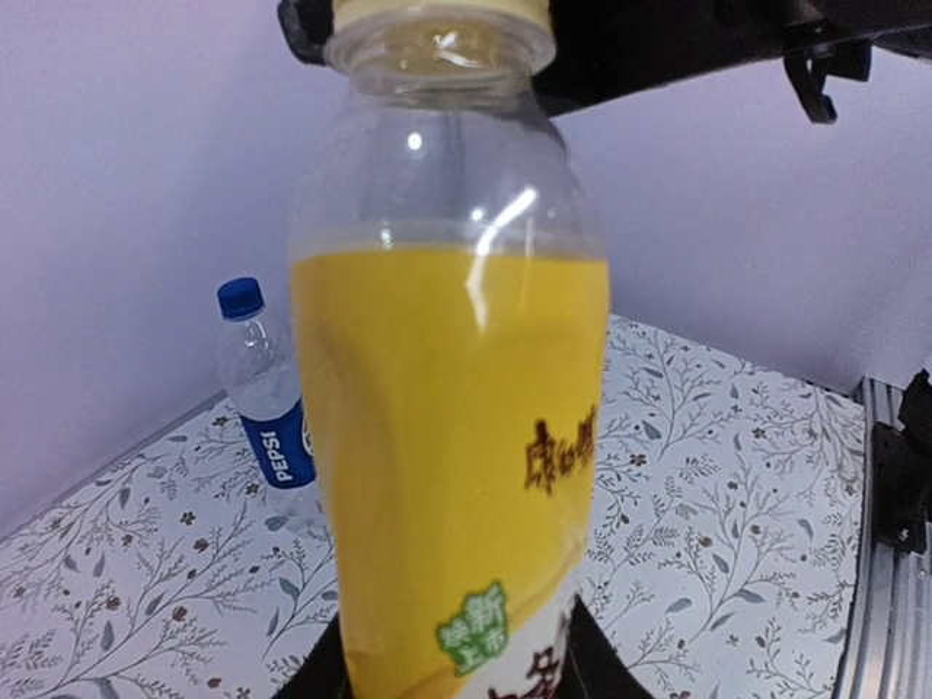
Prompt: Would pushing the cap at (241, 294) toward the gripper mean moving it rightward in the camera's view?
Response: yes

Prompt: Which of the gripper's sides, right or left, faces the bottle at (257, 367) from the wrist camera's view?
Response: left

